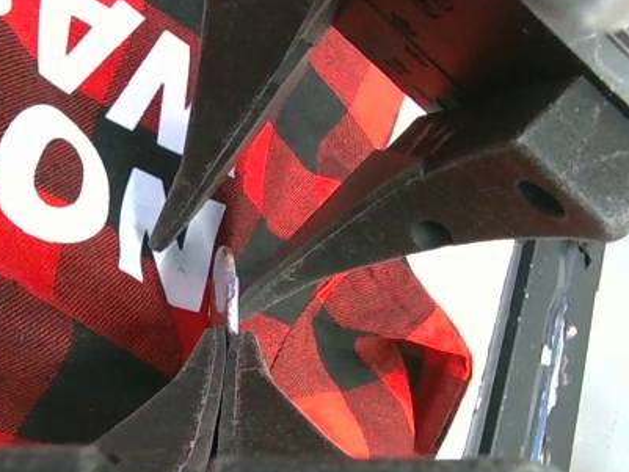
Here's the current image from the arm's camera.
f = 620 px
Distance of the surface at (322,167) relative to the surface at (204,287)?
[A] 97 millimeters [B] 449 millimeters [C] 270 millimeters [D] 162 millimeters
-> A
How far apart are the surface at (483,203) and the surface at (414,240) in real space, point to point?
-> 25 millimeters
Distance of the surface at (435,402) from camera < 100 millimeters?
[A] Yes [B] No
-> B
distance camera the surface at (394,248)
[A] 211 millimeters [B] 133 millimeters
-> B
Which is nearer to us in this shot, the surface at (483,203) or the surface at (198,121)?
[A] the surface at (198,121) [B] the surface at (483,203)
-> B
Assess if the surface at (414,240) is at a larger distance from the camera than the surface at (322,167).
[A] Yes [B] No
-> B
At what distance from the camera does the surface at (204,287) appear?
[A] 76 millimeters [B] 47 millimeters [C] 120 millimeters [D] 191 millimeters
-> D
